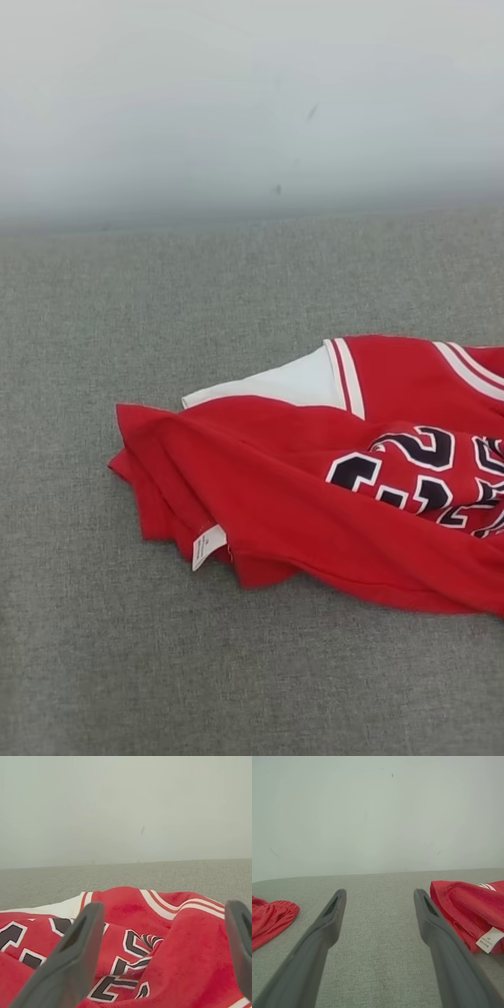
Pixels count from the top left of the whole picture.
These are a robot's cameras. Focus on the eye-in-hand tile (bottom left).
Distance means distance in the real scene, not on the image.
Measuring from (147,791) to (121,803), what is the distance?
5.6 cm

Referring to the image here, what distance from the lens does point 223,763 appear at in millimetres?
517

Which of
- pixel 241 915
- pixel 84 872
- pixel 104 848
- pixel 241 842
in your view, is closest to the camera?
pixel 241 915

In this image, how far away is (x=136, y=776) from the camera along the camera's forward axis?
0.56m

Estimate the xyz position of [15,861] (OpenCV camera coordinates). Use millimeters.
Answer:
(-241, -44, 713)

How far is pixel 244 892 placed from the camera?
1.153ft

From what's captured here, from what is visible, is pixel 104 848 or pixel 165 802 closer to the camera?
pixel 165 802

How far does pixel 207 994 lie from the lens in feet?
0.72

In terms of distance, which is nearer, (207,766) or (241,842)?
(207,766)

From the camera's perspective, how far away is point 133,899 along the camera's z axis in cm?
32.7

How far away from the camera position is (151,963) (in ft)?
0.76

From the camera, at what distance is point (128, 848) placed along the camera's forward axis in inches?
25.22

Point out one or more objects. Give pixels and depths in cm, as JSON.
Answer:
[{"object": "garment", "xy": [163, 978], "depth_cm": 22.4}]

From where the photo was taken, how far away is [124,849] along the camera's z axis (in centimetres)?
64.4

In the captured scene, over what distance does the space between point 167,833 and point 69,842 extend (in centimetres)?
20.8

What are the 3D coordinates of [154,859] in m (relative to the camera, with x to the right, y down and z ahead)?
(0.059, -0.048, 0.639)

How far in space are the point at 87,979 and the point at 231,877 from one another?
0.33 m
